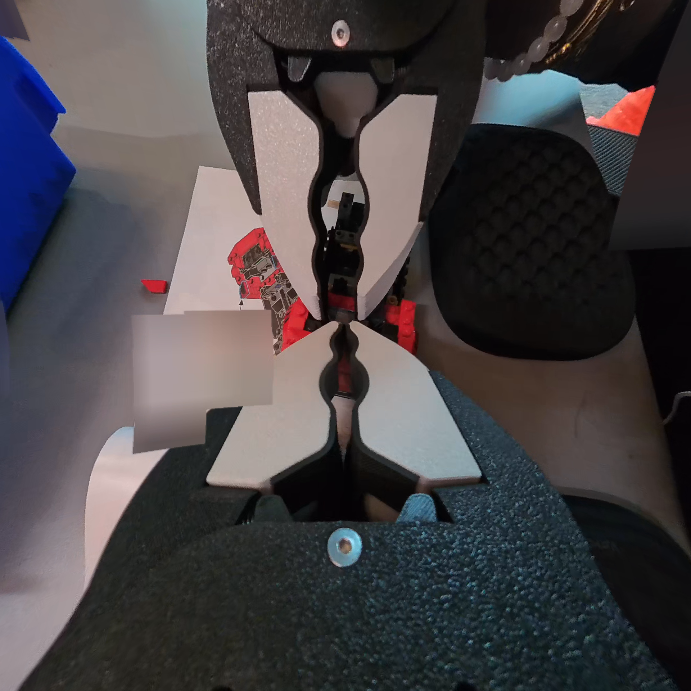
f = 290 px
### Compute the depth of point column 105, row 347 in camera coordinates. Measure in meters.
0.169

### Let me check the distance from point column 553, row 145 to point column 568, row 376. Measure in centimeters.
17.0

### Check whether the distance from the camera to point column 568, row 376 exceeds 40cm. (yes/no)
no

